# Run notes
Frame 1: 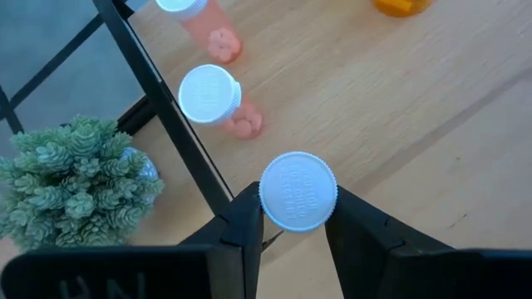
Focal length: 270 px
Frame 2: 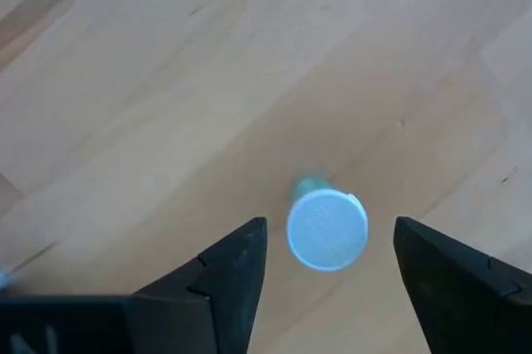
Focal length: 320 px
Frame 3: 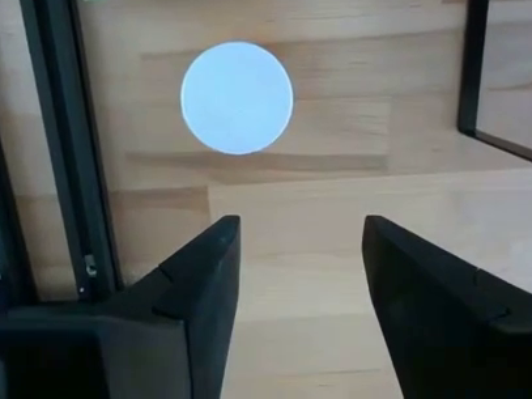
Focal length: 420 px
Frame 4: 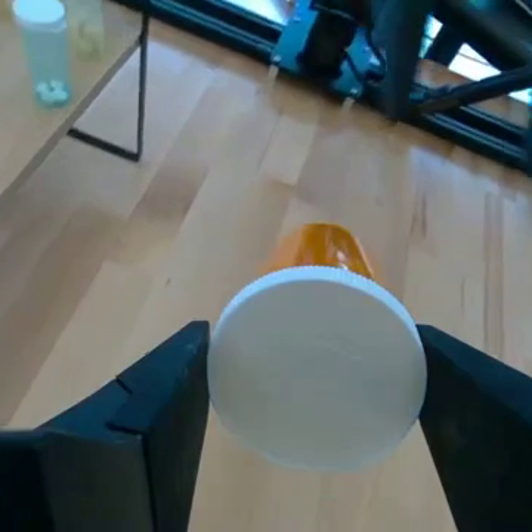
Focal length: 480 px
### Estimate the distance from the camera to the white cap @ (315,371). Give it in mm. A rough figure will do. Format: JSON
{"value_mm": 97}

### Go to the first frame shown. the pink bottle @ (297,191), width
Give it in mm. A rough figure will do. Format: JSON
{"value_mm": 26}

